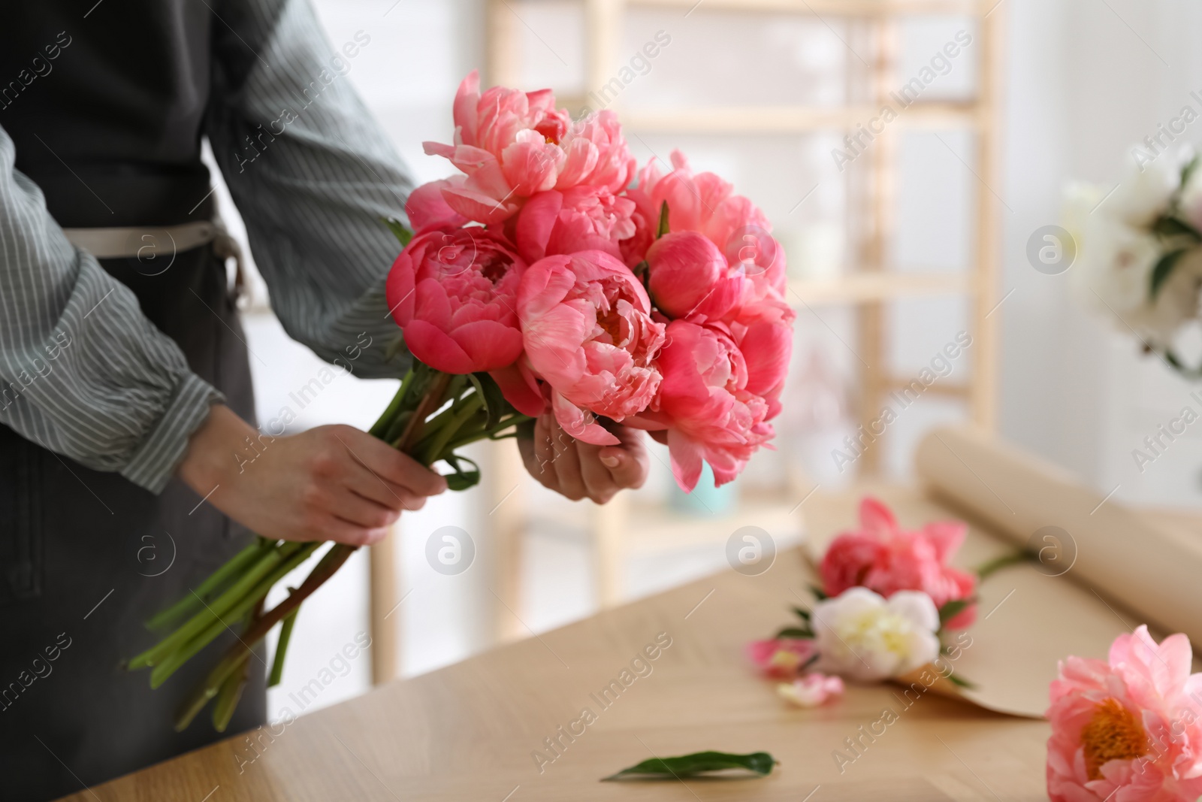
### Please tell me how long the pink peony flower located at (524, 150) is. In centimeters, please. Leave out the unit.
13.0

